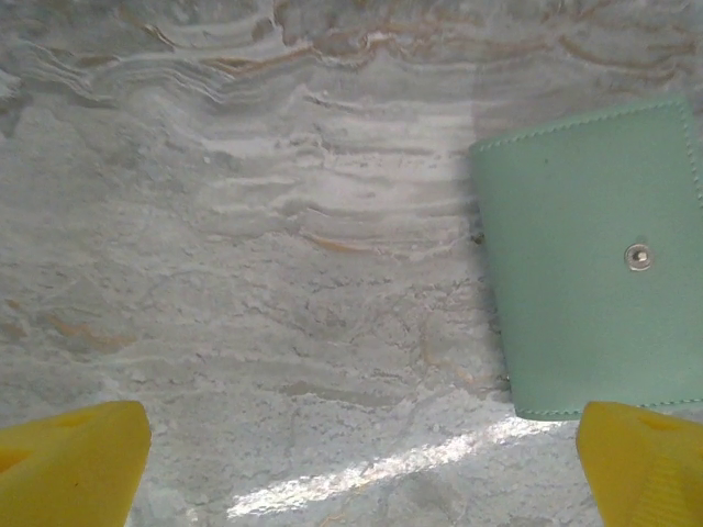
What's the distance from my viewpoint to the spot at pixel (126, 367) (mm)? Estimated at 160 millimetres.
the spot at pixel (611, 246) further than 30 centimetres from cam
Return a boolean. false
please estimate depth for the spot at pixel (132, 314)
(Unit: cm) Depth: 16.1 centimetres.
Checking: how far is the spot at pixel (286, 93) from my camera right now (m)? Somewhere near 0.170 metres.
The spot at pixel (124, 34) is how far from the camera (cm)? Roughly 16.5 centimetres from the viewpoint.
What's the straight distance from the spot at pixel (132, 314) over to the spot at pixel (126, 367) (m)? 0.020 metres or so.
